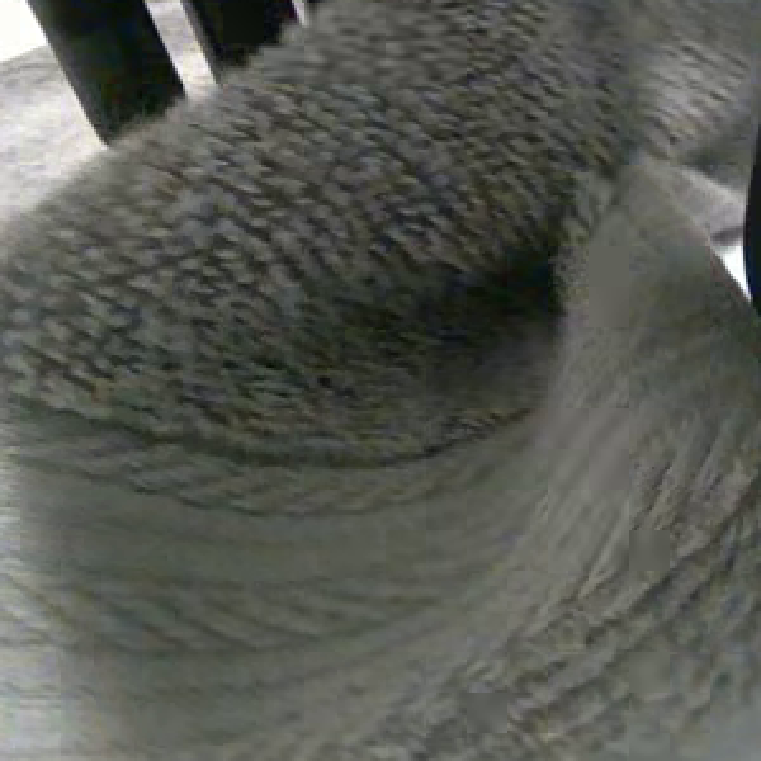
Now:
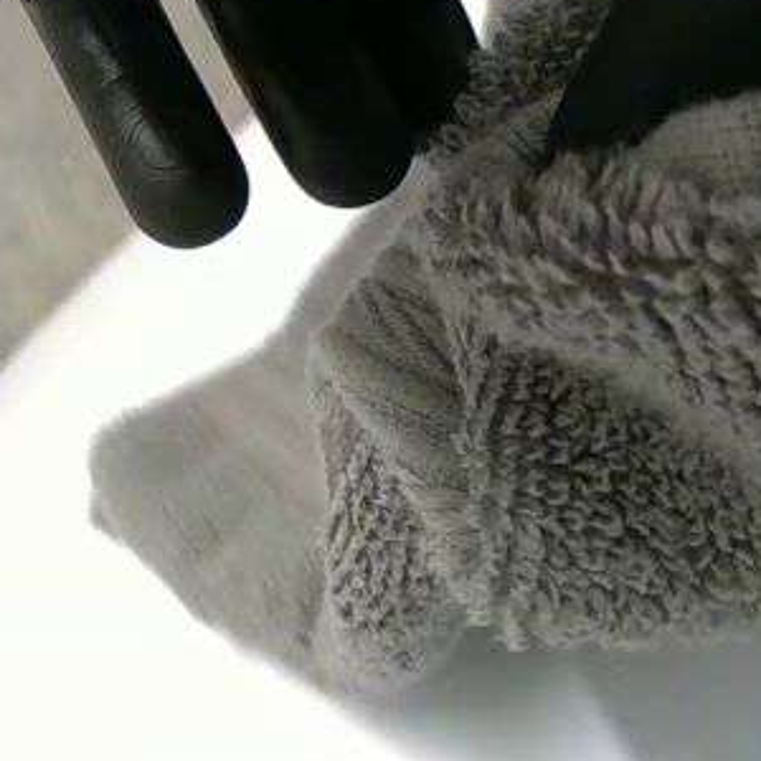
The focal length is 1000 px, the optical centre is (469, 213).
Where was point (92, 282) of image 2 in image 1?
out of view
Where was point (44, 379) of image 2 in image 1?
out of view
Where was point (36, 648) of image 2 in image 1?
out of view
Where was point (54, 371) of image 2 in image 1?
out of view
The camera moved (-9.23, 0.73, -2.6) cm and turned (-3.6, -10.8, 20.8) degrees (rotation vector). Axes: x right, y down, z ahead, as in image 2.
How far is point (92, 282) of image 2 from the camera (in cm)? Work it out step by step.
Same point in image 1: out of view, so can't triangulate
Depth ≈ 69.8 cm
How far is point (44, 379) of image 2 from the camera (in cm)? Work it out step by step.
Same point in image 1: out of view, so can't triangulate
Depth ≈ 61.6 cm
